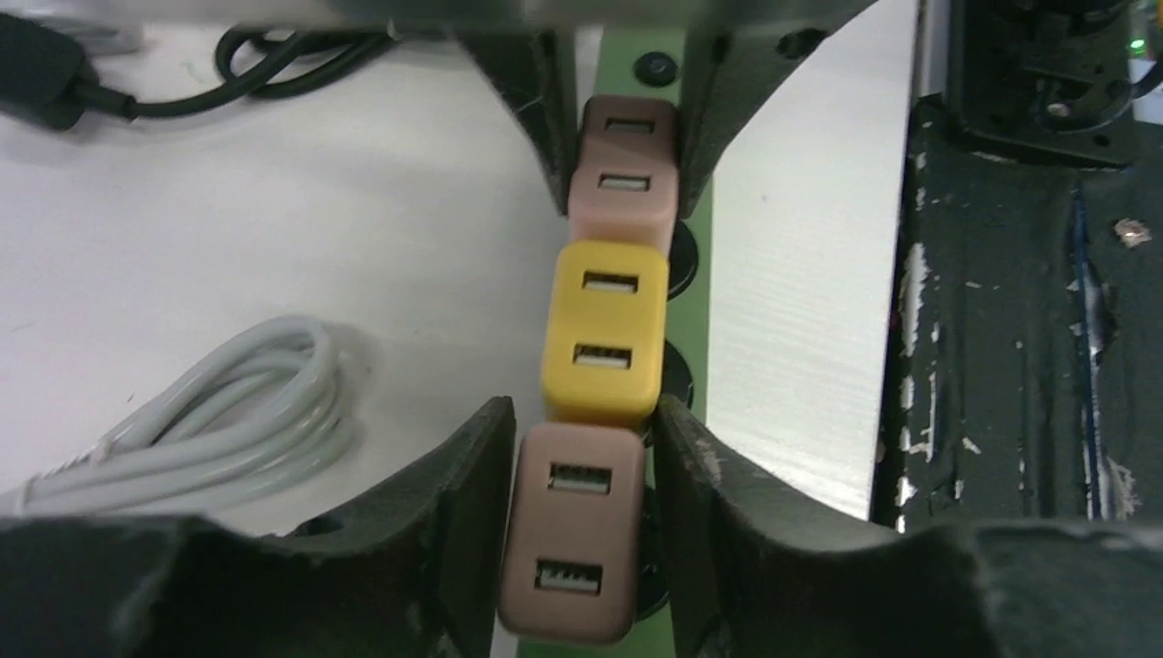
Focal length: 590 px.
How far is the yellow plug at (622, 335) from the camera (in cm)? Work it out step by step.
Real size ≈ 2.5 cm
Edges: (548, 328), (663, 339)
Size in the image = √((663 − 548)² + (339 − 328)²) = 116 px
Depth = focal length × real size / size in the image = 590 × 2.5 / 116 = 12.7 cm
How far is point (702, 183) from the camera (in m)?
0.15
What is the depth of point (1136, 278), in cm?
21.5
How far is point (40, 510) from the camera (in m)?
0.15
